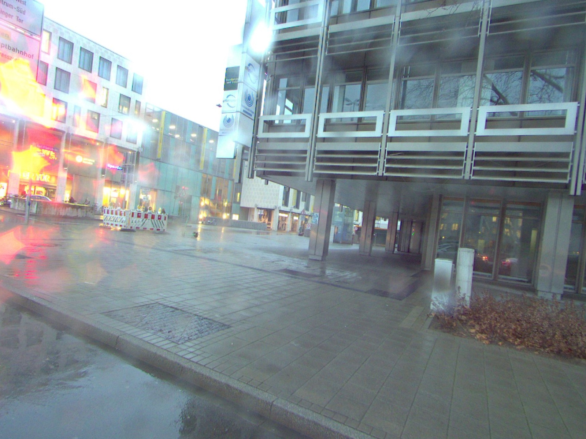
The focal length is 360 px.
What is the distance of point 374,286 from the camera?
9.51 meters

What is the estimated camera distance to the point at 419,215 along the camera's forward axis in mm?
29426

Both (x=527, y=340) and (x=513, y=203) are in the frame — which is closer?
(x=527, y=340)

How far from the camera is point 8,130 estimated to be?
40.8 meters

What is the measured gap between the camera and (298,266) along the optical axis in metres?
11.8

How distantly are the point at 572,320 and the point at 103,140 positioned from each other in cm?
5268

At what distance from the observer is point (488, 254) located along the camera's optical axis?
14.3m

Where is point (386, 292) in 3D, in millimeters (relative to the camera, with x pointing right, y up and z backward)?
(2275, -1721, -8932)

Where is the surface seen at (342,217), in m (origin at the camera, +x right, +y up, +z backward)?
(5.84, 0.26, -43.35)

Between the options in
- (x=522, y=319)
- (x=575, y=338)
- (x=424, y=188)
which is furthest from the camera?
(x=424, y=188)

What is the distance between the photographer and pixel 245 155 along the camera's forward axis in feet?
53.3

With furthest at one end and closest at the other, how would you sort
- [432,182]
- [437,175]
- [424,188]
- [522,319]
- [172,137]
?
[172,137], [424,188], [432,182], [437,175], [522,319]

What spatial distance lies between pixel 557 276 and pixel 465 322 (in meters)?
6.31

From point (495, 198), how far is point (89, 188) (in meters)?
51.1

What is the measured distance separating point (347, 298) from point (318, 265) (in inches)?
244

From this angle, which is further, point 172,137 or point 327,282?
point 172,137

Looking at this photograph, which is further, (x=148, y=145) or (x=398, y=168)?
(x=148, y=145)

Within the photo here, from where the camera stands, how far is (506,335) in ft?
19.2

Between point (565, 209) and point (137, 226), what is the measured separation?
2003 centimetres

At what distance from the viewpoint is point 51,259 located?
819 centimetres

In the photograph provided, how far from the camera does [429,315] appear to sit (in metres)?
6.88

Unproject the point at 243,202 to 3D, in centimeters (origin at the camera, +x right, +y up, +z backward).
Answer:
(-1087, 357, -7942)

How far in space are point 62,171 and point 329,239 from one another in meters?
42.0
